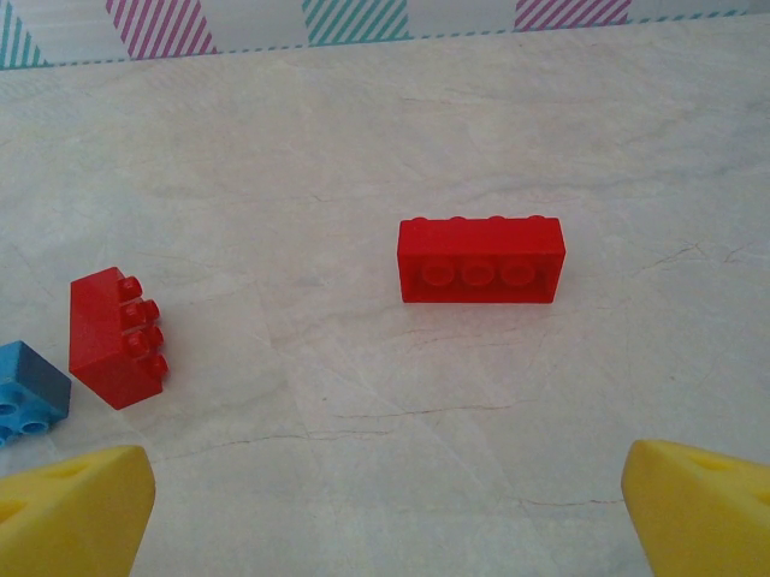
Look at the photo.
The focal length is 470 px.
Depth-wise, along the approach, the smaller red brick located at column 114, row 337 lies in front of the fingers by 3.1 inches.
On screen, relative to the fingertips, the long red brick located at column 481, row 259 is higher.
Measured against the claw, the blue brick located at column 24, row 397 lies left.
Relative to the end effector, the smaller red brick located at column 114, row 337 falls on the left.
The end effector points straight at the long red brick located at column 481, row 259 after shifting 1.5 inches to the right and 0.1 inches up.
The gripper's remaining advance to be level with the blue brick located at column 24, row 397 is 2.7 inches.
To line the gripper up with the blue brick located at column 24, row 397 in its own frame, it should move 5.2 inches to the left and 1.5 inches down.
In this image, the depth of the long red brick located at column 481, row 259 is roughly 7.2 inches.
